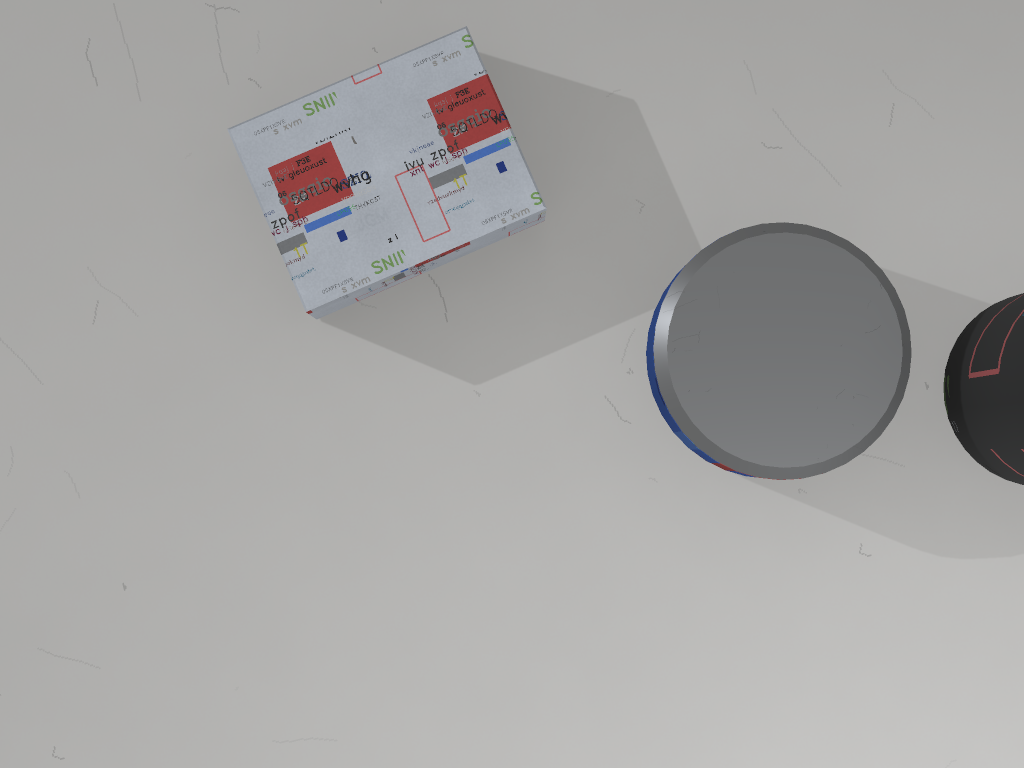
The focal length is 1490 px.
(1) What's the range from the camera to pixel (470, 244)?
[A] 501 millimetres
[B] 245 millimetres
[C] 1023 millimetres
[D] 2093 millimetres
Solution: [A] 501 millimetres
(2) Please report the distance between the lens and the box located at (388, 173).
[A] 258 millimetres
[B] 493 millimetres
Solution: [B] 493 millimetres
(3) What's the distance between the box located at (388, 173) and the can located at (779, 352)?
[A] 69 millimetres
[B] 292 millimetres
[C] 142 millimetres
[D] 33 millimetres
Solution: [C] 142 millimetres
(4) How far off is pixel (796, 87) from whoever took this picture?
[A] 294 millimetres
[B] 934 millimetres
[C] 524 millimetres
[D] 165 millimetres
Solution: [C] 524 millimetres
